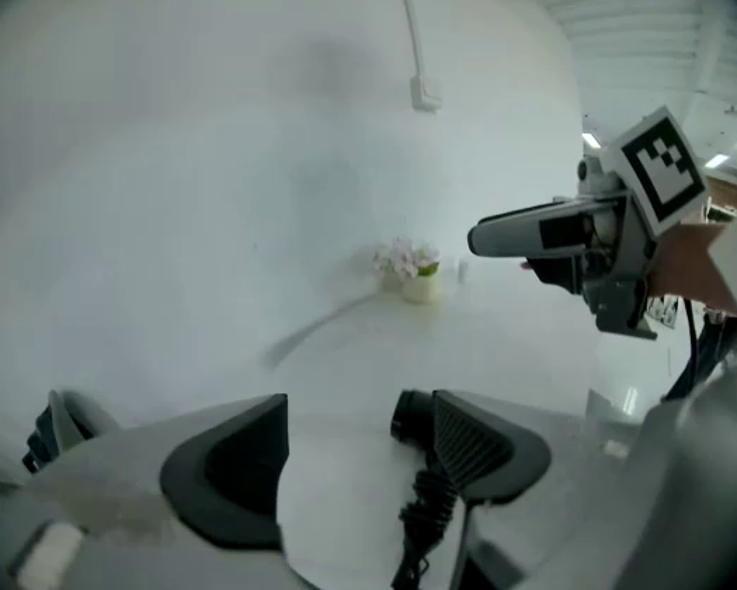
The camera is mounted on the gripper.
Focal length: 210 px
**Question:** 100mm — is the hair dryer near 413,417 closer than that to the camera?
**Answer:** nope

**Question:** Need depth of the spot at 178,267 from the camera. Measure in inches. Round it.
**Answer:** I'd say 15in.

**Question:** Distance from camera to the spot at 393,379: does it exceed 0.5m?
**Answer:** nope

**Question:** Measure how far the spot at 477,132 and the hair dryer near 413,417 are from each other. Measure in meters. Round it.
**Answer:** Straight line: 0.86m.

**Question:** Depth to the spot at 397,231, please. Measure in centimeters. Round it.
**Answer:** Maybe 60cm.

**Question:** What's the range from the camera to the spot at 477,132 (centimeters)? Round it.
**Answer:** I'd estimate 59cm.

